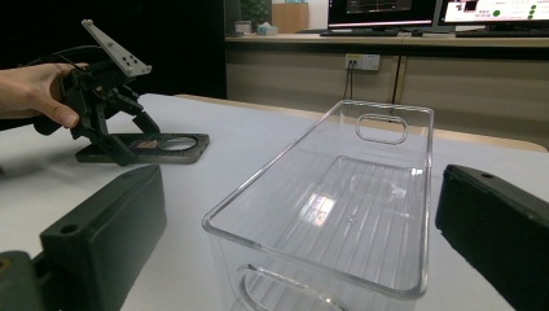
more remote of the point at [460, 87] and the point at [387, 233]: The point at [460, 87].
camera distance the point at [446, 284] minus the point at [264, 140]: -0.233 meters.
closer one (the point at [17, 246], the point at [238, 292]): The point at [238, 292].
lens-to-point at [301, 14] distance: 4.097 meters.
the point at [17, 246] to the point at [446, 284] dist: 0.327 meters.
